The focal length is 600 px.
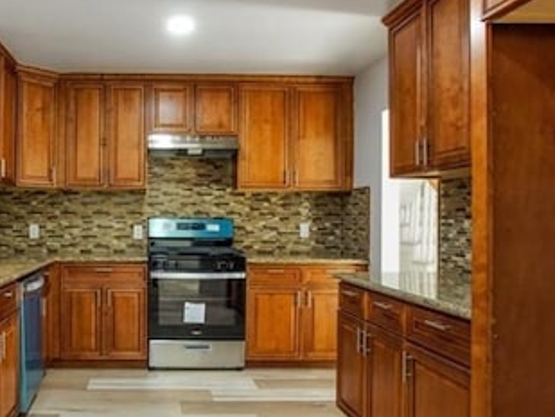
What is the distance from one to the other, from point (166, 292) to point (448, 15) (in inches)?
106

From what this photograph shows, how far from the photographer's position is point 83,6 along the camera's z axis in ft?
10.5

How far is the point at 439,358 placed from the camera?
2.35 metres

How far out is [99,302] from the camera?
4.41 metres

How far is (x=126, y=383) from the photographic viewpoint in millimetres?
4063

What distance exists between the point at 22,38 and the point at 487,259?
3091 millimetres

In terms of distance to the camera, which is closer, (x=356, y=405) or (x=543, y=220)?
(x=543, y=220)

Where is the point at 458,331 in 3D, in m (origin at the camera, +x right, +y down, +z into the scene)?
(0.62, 0.43, 2.21)

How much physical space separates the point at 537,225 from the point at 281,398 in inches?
92.4

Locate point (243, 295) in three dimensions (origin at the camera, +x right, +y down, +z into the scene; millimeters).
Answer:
(-271, 673, 4614)

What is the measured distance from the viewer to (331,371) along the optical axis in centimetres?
470

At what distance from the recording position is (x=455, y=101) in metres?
2.81

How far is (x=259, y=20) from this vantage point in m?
3.62

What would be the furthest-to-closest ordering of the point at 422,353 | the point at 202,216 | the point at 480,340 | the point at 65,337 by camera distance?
the point at 202,216, the point at 65,337, the point at 422,353, the point at 480,340

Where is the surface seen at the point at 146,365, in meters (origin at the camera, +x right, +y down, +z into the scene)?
(-1.01, 1.22, 4.50)

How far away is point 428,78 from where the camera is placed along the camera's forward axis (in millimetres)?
3036

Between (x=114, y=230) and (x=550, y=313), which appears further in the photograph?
(x=114, y=230)

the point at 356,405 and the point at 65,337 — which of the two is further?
the point at 65,337

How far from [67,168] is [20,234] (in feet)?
2.44

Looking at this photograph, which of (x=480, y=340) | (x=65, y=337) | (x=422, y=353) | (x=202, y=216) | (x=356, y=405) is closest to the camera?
(x=480, y=340)

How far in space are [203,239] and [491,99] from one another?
128 inches

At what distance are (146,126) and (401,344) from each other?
2885 mm

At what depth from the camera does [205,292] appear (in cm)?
454
